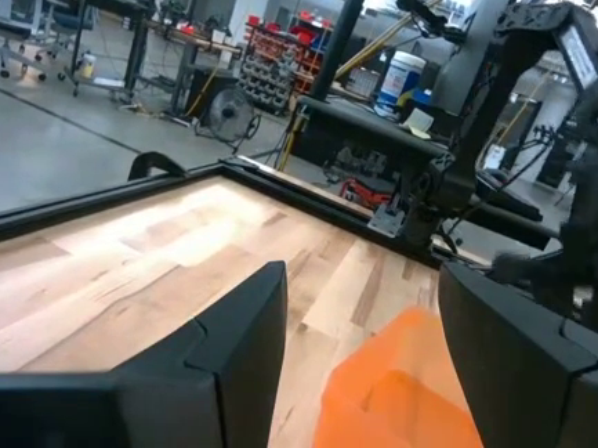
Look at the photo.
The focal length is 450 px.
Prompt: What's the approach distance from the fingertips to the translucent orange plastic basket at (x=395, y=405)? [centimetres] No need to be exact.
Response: 21 centimetres

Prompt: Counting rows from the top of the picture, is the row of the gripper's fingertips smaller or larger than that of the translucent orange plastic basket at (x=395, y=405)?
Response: smaller

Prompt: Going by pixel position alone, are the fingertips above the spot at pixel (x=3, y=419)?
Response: yes

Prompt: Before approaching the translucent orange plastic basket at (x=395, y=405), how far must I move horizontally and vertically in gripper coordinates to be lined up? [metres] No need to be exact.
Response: 0.05 metres to the right / 0.25 metres down

